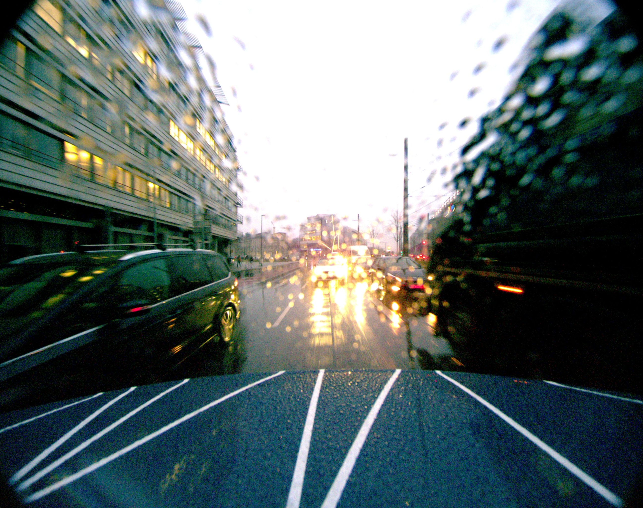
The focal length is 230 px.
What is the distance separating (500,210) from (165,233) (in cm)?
2365

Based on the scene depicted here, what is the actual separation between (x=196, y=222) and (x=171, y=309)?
19.6 meters

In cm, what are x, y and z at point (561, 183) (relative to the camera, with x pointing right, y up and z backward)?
(207, 63, -196)

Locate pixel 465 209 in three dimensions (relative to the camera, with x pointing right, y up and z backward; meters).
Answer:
(1.78, 0.59, -2.82)

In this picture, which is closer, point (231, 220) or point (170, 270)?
point (170, 270)

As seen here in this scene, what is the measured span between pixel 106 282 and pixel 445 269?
406 cm

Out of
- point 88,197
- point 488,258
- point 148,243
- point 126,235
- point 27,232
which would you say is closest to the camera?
point 488,258

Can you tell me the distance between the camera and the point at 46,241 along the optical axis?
1139 cm

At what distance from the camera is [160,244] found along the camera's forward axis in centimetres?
2018

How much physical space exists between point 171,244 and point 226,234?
12.2 m

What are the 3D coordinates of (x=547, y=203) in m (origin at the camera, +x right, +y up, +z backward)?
(2.06, 0.49, -2.07)

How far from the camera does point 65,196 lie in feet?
36.5

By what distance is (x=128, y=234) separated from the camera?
16.5 metres

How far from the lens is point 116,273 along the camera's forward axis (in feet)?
7.82

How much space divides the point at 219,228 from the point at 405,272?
29328mm

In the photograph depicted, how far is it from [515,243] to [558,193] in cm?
64

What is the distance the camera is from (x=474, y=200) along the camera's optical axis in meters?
2.81

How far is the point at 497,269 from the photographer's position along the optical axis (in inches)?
89.5

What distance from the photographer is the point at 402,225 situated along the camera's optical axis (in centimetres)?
1949

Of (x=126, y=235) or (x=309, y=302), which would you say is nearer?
(x=309, y=302)

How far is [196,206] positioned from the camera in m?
24.9

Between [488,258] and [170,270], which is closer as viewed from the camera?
[488,258]

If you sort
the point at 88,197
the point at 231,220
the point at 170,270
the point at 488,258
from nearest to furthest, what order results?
1. the point at 488,258
2. the point at 170,270
3. the point at 88,197
4. the point at 231,220
